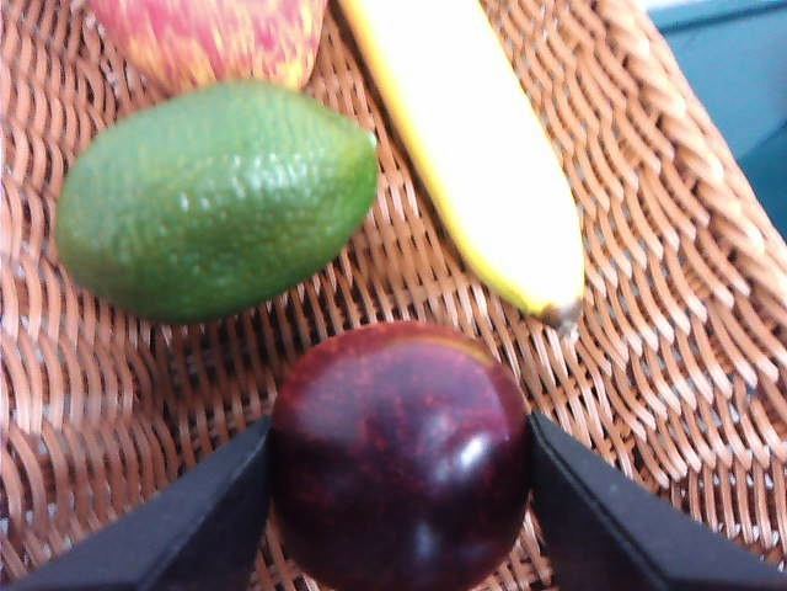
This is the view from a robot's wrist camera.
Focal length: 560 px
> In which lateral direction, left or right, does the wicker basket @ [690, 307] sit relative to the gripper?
right
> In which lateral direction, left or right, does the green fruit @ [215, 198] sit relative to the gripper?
left
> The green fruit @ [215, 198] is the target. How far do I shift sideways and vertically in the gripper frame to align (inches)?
1.8 left and 1.8 up
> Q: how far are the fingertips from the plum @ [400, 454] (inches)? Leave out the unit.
1.0
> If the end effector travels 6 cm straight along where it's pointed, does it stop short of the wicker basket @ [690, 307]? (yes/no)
no
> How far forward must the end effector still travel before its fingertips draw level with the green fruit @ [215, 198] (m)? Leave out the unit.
0.028
